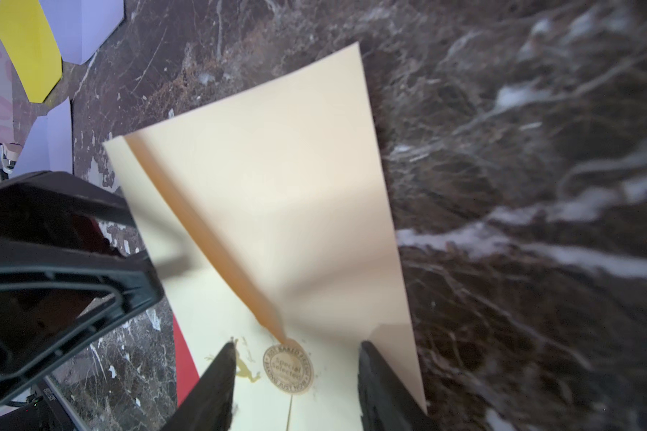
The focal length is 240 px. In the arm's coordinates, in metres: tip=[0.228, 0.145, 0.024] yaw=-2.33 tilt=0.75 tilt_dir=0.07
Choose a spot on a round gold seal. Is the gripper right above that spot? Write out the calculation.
Round gold seal: pixel (287, 366)
Where the gripper would land: (297, 357)
Offset right in the image: about -0.013 m
Offset up in the image: about -0.012 m
Image right, in the arm's axes = (cos(yaw), sin(yaw)) = (cos(-2.33), sin(-2.33)) = (-0.688, -0.725)
Image up, in the arm's axes = (-sin(yaw), cos(yaw)) = (0.725, -0.688)
Move = offset right * image right + offset up * image up = -0.013 * (-0.688, -0.725) + (-0.012) * (0.725, -0.688) = (0.000, 0.018) m
Target = tip + move = (0.228, 0.145) + (0.000, 0.018) = (0.228, 0.163) m
Length of the move = sqrt(0.000^2 + 0.018^2) = 0.018 m
Lined up (within 0.02 m)? 0.018 < 0.02, so yes
